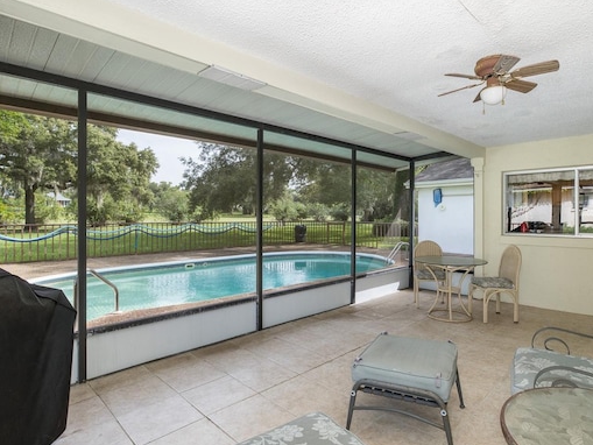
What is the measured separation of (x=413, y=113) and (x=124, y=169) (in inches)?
141

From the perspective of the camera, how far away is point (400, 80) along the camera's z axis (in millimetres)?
2852

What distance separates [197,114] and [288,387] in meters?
2.95

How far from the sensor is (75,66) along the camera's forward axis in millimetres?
2788

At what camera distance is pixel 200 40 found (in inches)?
89.5

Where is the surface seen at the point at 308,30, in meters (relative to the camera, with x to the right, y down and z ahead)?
(0.09, -1.26, 2.12)

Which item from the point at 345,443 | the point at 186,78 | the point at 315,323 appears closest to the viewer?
the point at 345,443

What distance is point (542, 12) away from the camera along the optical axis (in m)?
1.77

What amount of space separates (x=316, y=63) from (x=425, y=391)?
2497mm

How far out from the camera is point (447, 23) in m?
1.94

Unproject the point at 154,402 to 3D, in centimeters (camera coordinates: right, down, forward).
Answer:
(-109, 140, 268)

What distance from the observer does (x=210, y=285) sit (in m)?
6.16

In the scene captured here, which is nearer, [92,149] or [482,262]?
[92,149]

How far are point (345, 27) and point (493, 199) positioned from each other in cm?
470

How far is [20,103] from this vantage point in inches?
126

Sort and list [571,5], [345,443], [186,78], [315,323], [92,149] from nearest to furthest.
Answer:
[345,443] < [571,5] < [186,78] < [92,149] < [315,323]

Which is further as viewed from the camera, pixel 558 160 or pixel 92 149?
pixel 558 160

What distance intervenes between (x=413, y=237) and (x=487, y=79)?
14.8 ft

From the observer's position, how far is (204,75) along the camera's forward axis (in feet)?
8.29

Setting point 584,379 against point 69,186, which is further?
point 69,186

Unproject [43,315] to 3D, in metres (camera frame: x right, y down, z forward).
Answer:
(-1.43, 0.53, 2.02)

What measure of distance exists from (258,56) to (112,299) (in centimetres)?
314

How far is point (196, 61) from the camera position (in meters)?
2.28
